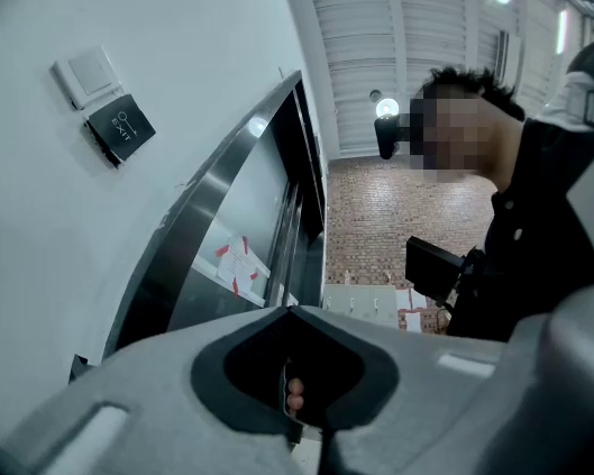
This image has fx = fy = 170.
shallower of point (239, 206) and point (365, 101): Point (239, 206)
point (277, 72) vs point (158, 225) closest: Point (158, 225)
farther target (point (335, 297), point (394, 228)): Point (394, 228)
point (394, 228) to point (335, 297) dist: 1.8 metres
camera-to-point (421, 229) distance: 2.7 metres
